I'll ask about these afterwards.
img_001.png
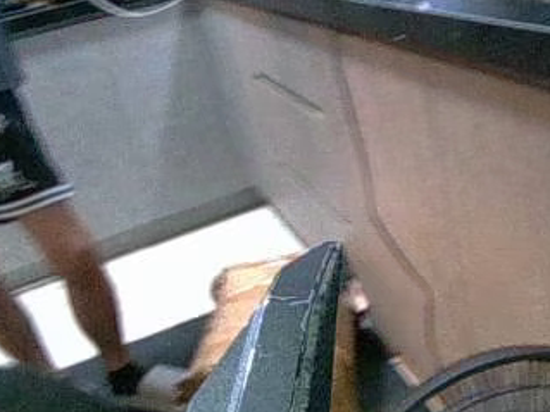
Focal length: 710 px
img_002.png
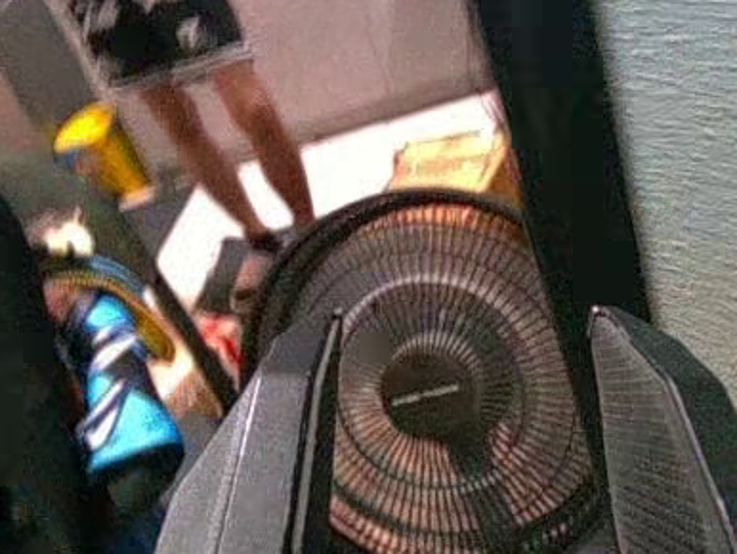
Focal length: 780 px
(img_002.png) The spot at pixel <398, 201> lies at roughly 0.60 m from the camera.
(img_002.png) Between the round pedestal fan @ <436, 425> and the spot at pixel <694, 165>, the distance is 0.41 m.
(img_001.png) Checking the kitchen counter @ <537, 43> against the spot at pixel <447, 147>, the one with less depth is the kitchen counter @ <537, 43>.
